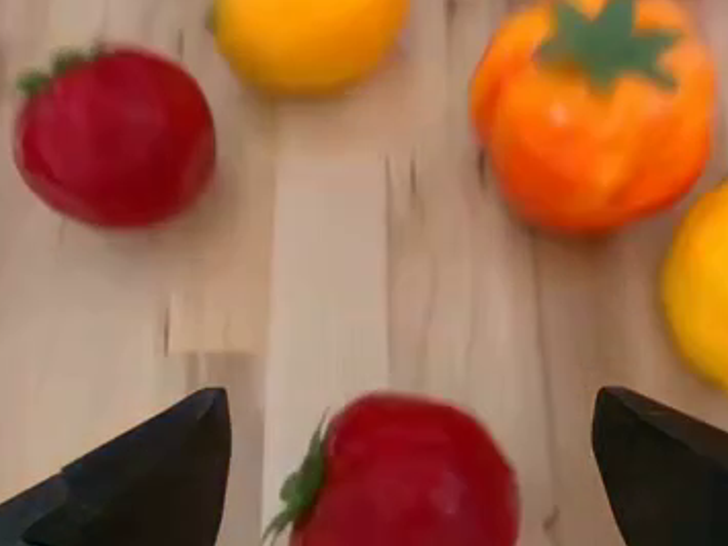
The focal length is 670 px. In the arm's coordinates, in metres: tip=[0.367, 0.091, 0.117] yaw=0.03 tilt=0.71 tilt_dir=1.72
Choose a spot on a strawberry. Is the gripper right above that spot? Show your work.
Strawberry: pixel (394, 516)
Where the gripper would land: (418, 467)
Gap right in the picture ≈ -0.006 m
Gap up in the picture ≈ -0.012 m
Picture right, in the arm's axes = (cos(yaw), sin(yaw)) = (cos(0.03), sin(0.03)) = (1.000, 0.030)
Picture up, in the arm's axes = (-sin(yaw), cos(yaw)) = (-0.030, 1.000)
Move = gap right * picture right + gap up * picture up = -0.006 * (1.000, 0.030) + (-0.012) * (-0.030, 1.000) = (-0.006, -0.012) m
Goal = tip + move = (0.367, 0.091) + (-0.006, -0.012) = (0.361, 0.079) m
Distance to move = sqrt((-0.006)^2 + (-0.012)^2) = 0.013 m
Lined up (within 0.02 m)? 0.013 < 0.02, so yes
